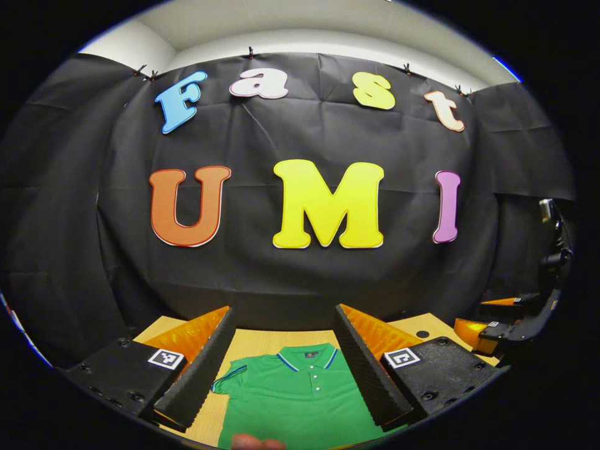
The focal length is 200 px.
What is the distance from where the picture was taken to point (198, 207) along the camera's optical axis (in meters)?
0.558

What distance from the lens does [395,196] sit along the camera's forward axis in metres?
0.576

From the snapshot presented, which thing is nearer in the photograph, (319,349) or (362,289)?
(319,349)

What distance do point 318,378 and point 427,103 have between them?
1171 millimetres

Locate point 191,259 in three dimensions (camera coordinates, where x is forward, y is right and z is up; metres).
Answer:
(0.548, -0.336, -0.122)

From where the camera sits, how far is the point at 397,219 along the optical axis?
57.8 cm

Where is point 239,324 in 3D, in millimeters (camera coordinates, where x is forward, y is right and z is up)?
(564, -194, -372)

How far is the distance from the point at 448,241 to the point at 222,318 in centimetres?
76.0

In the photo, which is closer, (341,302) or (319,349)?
(319,349)

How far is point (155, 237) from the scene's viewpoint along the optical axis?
1.767ft

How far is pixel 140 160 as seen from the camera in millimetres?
531

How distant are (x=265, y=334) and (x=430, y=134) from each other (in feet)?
3.291

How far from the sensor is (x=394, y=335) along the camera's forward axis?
91 mm

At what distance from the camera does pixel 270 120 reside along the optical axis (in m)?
0.568

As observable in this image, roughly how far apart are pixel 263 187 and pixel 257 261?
0.244m

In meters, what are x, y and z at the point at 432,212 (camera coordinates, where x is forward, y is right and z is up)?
(0.573, 0.454, 0.049)

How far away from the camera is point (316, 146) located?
57.2 cm

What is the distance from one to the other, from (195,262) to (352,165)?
588mm

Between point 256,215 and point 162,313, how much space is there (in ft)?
1.858

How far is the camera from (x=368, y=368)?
0.216ft
